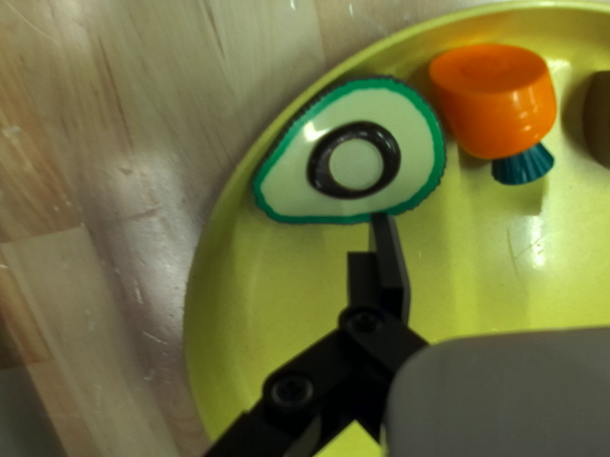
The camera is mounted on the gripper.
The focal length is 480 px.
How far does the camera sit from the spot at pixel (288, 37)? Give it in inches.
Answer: 6.6 inches
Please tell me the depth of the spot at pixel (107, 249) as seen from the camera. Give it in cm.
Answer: 19.4 centimeters
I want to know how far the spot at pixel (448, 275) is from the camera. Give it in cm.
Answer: 19.5 centimeters
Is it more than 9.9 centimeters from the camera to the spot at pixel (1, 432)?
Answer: yes
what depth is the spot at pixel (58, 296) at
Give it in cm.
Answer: 20.1 centimeters
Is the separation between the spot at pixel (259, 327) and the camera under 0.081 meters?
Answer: no
